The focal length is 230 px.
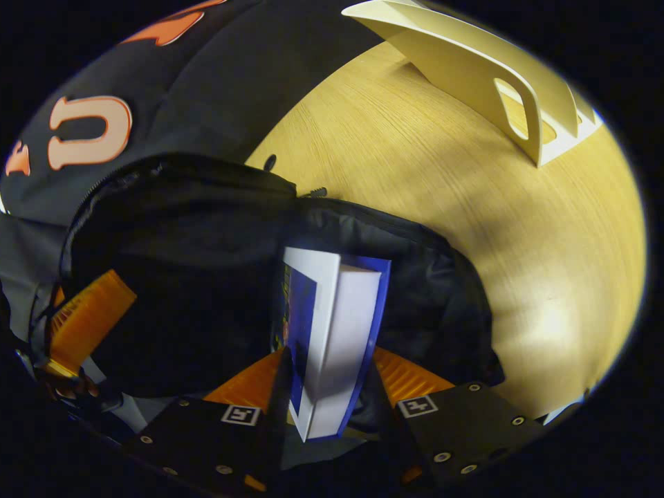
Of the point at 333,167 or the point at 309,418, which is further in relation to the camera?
the point at 333,167

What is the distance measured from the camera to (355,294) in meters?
0.098

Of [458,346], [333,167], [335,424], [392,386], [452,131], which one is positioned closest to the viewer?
[392,386]

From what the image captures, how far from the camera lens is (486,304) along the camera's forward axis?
6.59 inches

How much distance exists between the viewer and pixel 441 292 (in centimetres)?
18.9

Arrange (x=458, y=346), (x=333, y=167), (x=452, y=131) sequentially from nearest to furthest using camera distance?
(x=458, y=346) < (x=452, y=131) < (x=333, y=167)

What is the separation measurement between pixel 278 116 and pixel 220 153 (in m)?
0.207

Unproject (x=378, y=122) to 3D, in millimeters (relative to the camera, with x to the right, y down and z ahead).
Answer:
(74, -215, 282)

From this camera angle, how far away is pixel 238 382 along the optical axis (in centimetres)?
8.7

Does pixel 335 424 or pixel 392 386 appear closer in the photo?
pixel 392 386

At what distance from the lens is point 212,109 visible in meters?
0.370

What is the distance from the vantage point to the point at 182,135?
0.400m

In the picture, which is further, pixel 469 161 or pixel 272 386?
pixel 469 161

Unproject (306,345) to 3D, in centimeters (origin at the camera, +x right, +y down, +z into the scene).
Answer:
(-1.4, 6.2, 11.6)

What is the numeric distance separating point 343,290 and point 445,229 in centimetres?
16.9

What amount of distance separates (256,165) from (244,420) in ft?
2.044

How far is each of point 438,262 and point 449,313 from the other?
56 millimetres

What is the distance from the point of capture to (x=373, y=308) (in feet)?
0.341

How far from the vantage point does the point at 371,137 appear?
29.1 centimetres

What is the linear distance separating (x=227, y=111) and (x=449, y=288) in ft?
1.921

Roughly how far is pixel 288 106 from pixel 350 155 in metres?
0.318

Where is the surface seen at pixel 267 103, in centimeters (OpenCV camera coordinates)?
(-14.7, -40.8, 42.1)

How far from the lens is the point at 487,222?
0.590 ft
